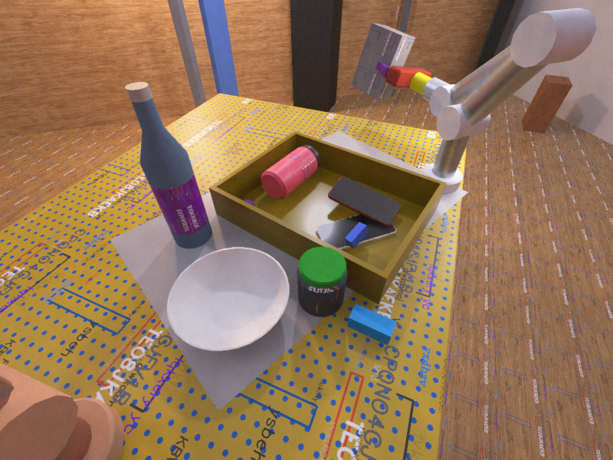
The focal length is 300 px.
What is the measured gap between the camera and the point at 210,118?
3.361 feet

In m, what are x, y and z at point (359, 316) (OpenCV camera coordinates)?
(0.083, 0.135, 0.473)

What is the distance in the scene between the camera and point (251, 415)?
0.402 meters

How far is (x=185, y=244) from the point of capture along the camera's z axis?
23.72 inches

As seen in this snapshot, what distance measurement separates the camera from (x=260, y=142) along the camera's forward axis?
90.8cm

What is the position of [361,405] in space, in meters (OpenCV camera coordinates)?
(0.074, 0.238, 0.410)

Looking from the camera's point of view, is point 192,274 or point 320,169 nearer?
point 192,274

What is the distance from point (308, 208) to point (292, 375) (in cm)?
36.5

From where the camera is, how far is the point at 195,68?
220.0 cm

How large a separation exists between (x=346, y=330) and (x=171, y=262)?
35.5 cm

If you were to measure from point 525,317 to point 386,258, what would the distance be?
1.126m

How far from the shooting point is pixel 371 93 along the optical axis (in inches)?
34.26

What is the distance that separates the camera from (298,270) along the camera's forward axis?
474mm

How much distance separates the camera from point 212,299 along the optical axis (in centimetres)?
52.2

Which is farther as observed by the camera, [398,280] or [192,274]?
[398,280]

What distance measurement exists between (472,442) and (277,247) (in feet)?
3.213

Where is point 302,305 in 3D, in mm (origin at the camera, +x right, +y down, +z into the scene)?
(-7, 125, 502)

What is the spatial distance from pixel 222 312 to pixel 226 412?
0.149m

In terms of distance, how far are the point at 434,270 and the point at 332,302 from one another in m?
0.228

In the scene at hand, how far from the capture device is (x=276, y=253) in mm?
601
